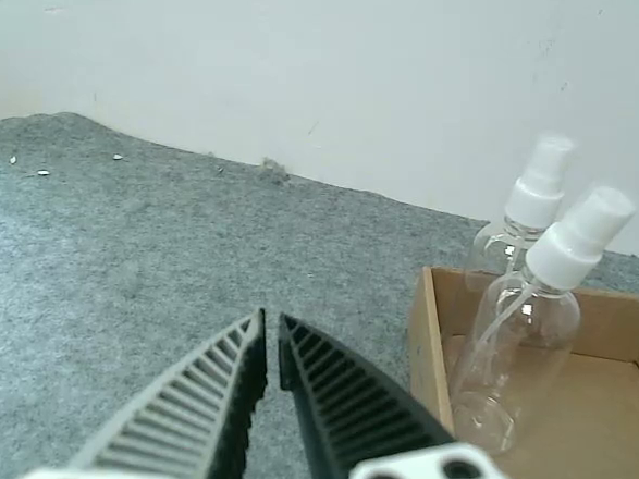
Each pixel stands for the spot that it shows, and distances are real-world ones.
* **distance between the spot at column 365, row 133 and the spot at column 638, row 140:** 25 cm
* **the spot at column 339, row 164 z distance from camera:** 54 cm
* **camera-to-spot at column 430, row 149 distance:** 50 cm
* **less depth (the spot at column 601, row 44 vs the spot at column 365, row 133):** the spot at column 601, row 44
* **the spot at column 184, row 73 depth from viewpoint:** 52 cm
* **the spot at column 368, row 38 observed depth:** 45 cm
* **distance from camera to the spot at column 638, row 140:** 44 cm
